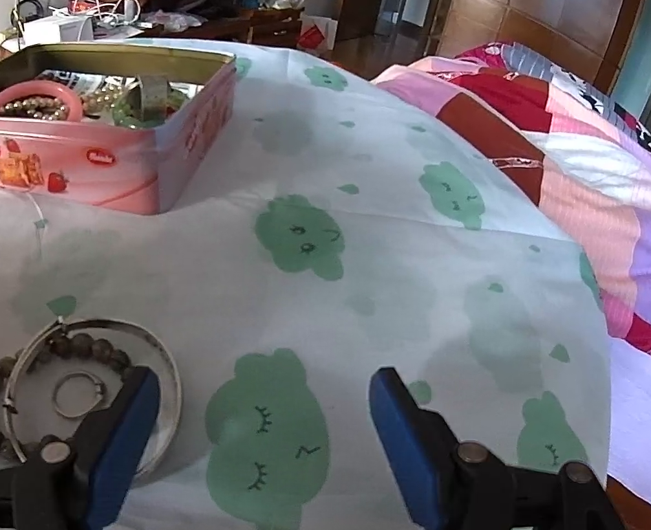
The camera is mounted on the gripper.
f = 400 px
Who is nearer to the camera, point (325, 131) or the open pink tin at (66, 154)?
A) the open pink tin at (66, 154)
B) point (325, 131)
A
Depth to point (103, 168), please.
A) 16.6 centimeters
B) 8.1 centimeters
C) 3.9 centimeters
A
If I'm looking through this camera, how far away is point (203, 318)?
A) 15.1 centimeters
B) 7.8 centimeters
A
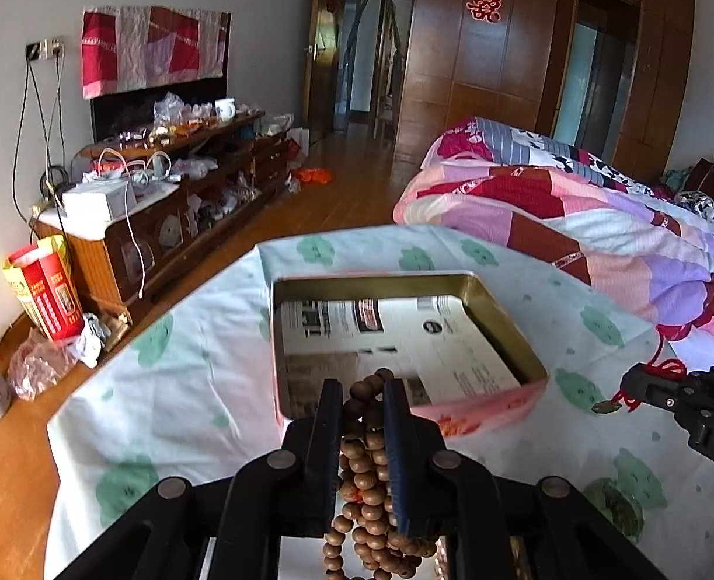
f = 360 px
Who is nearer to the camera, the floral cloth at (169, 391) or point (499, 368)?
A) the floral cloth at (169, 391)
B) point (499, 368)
A
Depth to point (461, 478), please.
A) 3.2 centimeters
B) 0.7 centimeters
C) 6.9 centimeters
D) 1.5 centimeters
C
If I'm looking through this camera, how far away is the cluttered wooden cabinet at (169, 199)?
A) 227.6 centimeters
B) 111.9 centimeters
B
